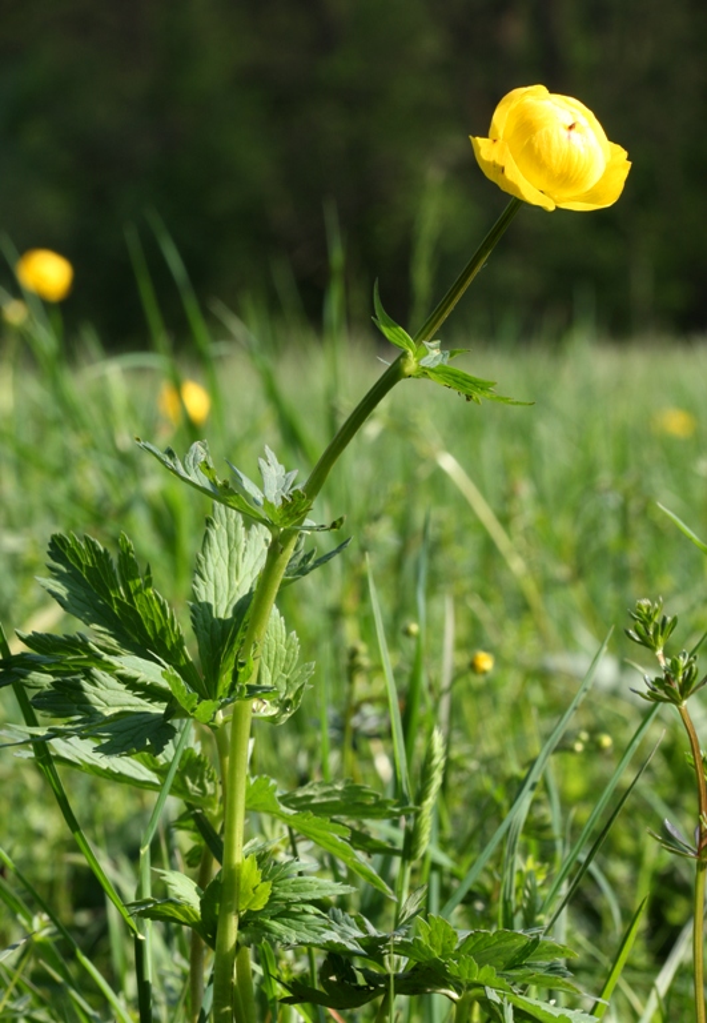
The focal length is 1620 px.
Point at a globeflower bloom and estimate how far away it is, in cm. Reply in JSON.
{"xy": [551, 152], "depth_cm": 35.2}
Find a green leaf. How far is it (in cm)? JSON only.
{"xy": [224, 590], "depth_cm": 38.4}
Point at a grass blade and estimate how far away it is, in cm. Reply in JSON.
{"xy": [526, 787], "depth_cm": 43.2}
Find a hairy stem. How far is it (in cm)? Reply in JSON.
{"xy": [260, 625], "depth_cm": 36.0}
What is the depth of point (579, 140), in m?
0.35
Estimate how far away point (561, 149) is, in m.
0.35
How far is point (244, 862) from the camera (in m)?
0.36
